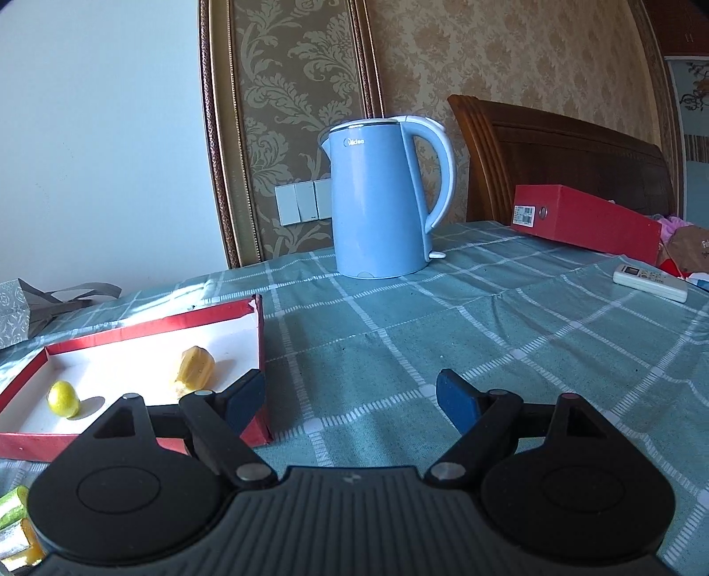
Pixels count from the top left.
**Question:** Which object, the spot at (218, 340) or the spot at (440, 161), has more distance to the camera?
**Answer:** It would be the spot at (440, 161).

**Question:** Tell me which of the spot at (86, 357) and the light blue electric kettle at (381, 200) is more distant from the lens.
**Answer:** The farther one is the light blue electric kettle at (381, 200).

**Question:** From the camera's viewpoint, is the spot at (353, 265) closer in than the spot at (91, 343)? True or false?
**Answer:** false

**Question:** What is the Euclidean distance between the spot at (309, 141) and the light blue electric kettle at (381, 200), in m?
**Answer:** It comes to 0.343 meters.

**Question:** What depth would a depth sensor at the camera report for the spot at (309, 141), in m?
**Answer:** Close to 0.687 meters.

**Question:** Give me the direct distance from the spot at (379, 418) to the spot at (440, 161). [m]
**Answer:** Somewhere around 0.374 meters.

